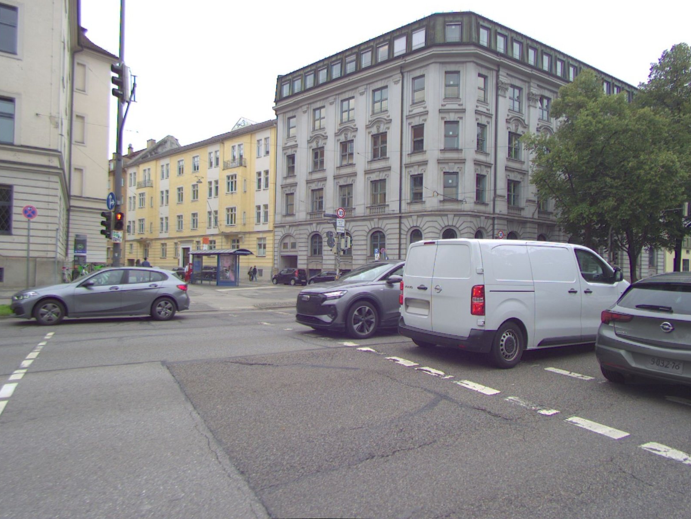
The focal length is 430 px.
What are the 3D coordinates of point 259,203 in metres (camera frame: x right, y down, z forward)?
(-10.24, -6.31, 49.96)

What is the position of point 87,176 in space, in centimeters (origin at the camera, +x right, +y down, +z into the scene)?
(-2130, -655, 3403)

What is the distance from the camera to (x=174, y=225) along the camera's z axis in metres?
60.3

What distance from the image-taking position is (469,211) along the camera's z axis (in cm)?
3628

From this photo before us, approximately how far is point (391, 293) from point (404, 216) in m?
31.9

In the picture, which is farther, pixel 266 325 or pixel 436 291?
pixel 266 325

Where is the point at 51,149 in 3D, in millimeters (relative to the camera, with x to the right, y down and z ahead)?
(-14352, -5150, 20032)

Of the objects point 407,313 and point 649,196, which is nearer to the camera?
point 407,313

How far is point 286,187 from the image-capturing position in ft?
155

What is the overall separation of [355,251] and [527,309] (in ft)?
113

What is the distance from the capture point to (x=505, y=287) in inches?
247

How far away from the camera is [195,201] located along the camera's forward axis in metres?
57.6

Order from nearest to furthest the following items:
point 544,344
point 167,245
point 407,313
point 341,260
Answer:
point 407,313 < point 544,344 < point 341,260 < point 167,245

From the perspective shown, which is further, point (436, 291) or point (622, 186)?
point (622, 186)

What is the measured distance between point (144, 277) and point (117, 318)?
49.8 inches

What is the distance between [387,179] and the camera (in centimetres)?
3903

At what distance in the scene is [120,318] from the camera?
11447mm

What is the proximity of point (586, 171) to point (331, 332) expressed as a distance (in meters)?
25.8

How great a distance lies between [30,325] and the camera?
970cm

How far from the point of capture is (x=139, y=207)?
6444 cm

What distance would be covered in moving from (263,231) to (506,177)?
2644cm

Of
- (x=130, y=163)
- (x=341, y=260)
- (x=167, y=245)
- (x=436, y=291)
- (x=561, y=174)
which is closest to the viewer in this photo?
(x=436, y=291)

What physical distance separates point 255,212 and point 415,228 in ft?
71.0
